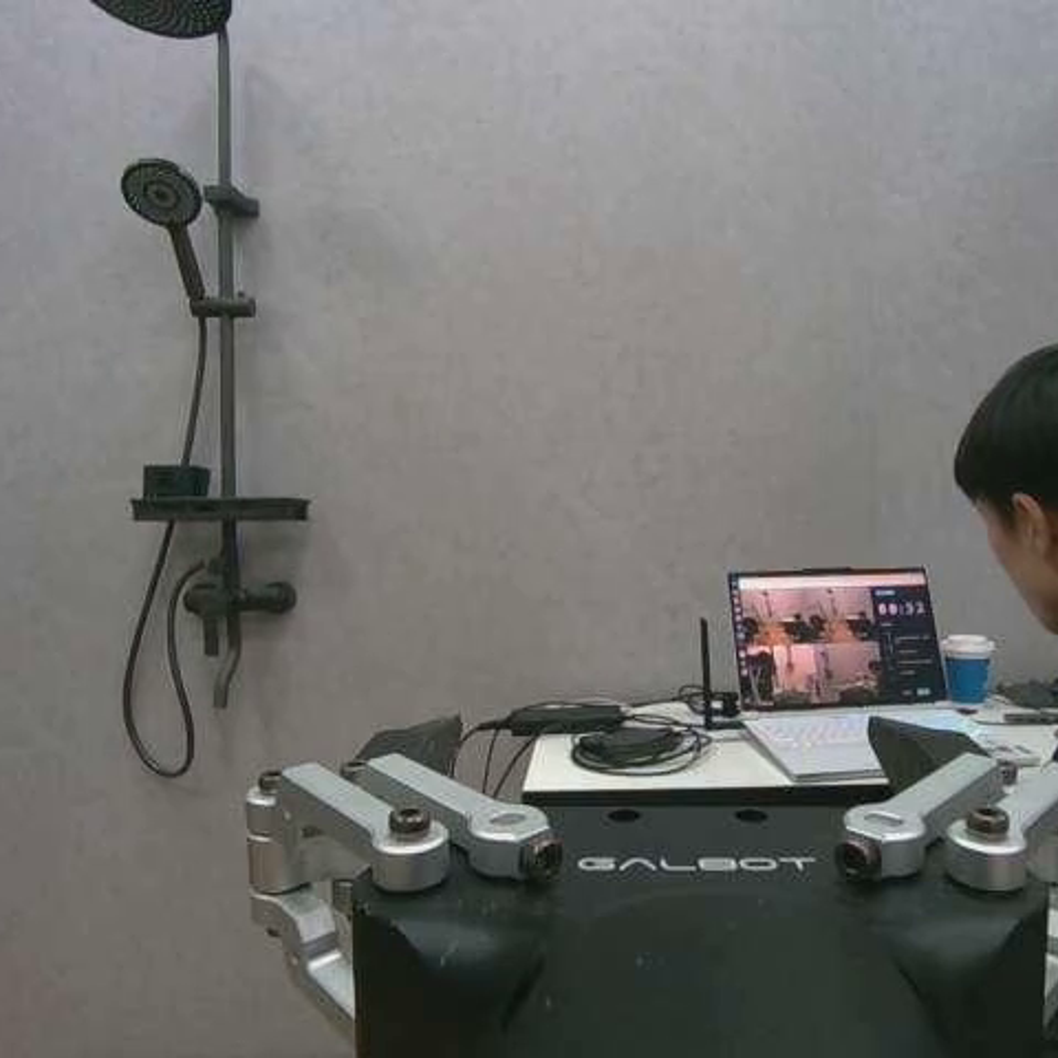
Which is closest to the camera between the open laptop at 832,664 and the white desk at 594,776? the white desk
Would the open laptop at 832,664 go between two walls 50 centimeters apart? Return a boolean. true
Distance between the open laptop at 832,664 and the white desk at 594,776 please 45.2 centimeters
